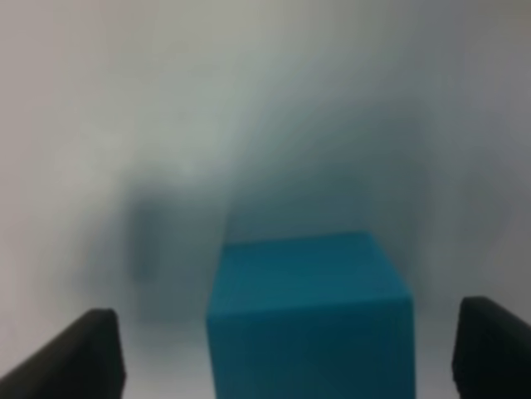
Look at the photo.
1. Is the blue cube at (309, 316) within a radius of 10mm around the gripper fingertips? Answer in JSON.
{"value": false}
